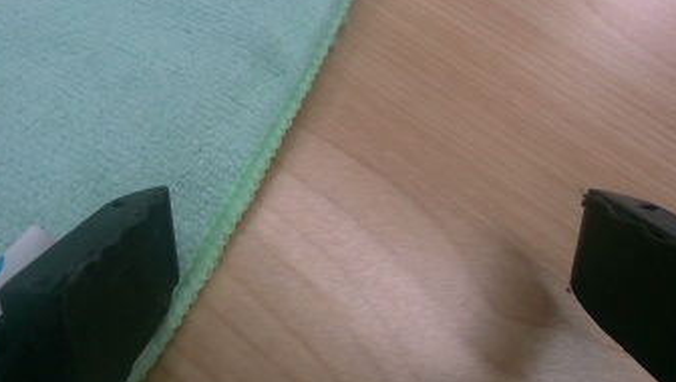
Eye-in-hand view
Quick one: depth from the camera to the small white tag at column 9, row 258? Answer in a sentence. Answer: The depth is 0.082 m.
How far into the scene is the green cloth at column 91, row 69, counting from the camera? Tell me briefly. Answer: 0.114 m, roughly.
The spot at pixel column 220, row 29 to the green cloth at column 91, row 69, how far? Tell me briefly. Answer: roughly 0.037 m
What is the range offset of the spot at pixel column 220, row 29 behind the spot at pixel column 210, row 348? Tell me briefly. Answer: 0.031 m farther.
